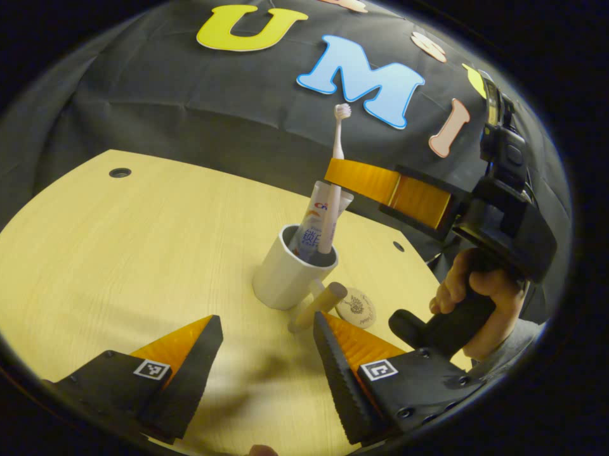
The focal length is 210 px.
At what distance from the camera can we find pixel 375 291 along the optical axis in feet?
1.327

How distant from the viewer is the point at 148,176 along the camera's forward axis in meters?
0.348

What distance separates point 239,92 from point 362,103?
29.9 centimetres

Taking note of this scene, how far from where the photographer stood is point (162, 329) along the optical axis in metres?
0.154

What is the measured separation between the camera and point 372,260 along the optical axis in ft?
1.652

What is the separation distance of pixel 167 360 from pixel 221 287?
7.32 inches

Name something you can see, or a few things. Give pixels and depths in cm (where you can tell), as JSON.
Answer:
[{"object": "white ceramic cup", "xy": [288, 278], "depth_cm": 21.8}, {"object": "toothbrush", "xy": [337, 153]}, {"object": "pale wooden desktop", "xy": [118, 253], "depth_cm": 18.9}, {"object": "small round light-coloured coaster", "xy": [356, 307], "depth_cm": 33.9}, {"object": "white toothpaste tube", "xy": [312, 225]}]

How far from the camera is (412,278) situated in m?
0.542

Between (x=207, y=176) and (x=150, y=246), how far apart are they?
29.1cm

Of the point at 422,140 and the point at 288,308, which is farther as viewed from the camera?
the point at 422,140

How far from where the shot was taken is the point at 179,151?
1.387 ft

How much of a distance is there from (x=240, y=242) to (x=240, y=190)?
0.669ft

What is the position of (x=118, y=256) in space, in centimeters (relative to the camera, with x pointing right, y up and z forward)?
(-24.6, -4.3, 18.5)

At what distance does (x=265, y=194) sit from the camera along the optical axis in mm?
514

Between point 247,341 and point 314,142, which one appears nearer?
point 247,341

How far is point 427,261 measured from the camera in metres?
0.734

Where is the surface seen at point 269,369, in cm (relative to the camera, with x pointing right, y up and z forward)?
(-3.2, -18.8, 18.1)

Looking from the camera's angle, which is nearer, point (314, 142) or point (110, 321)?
point (110, 321)
